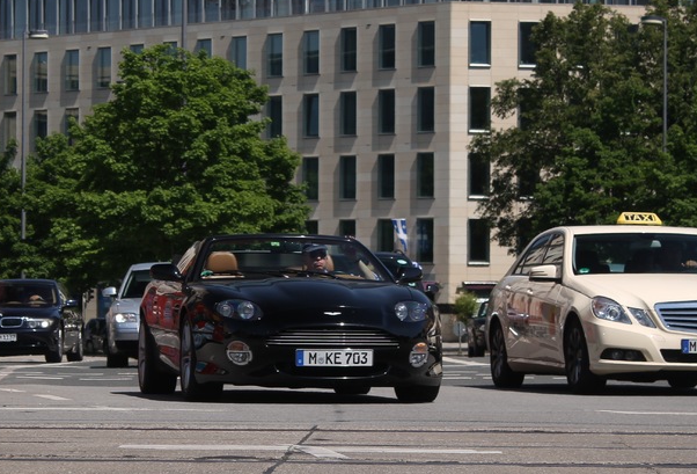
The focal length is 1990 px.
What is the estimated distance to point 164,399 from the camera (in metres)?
16.5

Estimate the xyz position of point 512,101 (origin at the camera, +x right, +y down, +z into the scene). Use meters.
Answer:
(5.99, -4.96, 72.74)

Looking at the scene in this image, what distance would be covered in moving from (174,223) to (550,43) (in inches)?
703

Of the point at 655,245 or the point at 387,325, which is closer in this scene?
the point at 387,325

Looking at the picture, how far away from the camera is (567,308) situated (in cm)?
1842

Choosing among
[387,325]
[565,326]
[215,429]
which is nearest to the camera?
[215,429]

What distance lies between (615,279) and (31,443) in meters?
8.29

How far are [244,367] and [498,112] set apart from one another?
5793cm

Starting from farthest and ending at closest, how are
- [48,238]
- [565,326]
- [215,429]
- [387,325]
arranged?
1. [48,238]
2. [565,326]
3. [387,325]
4. [215,429]

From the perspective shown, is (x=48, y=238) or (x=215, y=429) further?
(x=48, y=238)

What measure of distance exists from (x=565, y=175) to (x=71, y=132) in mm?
16831

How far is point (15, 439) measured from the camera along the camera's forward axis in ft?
37.8

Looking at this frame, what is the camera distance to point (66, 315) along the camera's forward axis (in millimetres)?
37945

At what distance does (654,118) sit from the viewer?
65485 mm

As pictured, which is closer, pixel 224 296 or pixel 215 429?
pixel 215 429

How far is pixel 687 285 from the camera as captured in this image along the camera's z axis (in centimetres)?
1803

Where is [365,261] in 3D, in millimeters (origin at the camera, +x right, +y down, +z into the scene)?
(141, 204, 16656)

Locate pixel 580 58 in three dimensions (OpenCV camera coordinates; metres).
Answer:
(8.48, -6.52, 72.67)

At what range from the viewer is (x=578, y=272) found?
1875 centimetres

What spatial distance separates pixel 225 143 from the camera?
212 feet

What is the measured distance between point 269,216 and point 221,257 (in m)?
49.8

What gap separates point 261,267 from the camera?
1633 cm

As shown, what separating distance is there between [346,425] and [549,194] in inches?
2016
